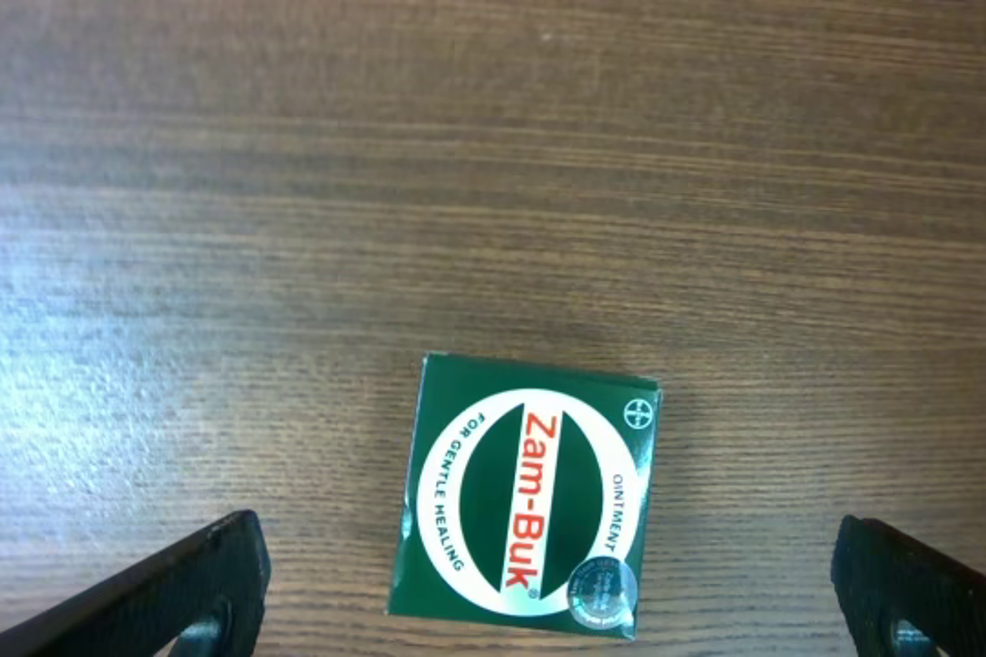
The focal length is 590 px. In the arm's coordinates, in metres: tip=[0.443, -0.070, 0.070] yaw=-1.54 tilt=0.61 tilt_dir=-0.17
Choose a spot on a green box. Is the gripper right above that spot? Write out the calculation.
Green box: pixel (521, 548)
Spot straight below the gripper: (538, 504)
Gap right in the image: about -0.003 m
Gap up in the image: about -0.011 m
Image right, in the arm's axes = (cos(yaw), sin(yaw)) = (cos(-1.54), sin(-1.54)) = (0.031, -1.000)
Image up, in the arm's axes = (-sin(yaw), cos(yaw)) = (1.000, 0.031)
Move = gap right * image right + gap up * image up = -0.003 * (0.031, -1.000) + (-0.011) * (1.000, 0.031) = (-0.011, 0.003) m
New position = tip + move = (0.443, -0.070) + (-0.011, 0.003) = (0.432, -0.067) m
Length of the move = sqrt((-0.011)^2 + 0.003^2) = 0.011 m
Lined up (within 0.02 m)? 0.011 < 0.02, so yes
